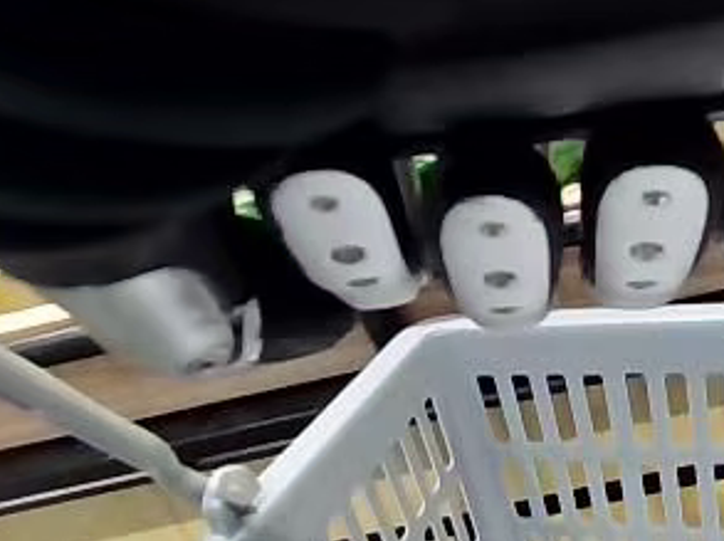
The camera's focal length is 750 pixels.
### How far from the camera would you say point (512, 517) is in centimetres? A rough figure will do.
32 cm

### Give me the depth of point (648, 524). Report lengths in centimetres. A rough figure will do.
30 cm

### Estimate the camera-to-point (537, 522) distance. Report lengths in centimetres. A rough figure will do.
32 cm

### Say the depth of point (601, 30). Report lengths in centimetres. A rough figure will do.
7 cm

